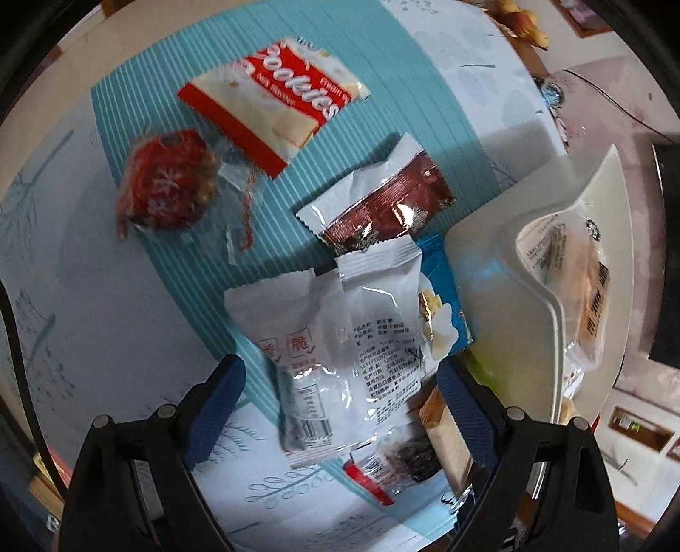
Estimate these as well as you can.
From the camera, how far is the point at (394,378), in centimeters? 11.6 centimeters
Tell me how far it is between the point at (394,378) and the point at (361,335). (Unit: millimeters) 29 millimeters
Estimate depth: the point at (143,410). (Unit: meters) 0.097 meters
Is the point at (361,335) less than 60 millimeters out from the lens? no
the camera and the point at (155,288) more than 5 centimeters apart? yes
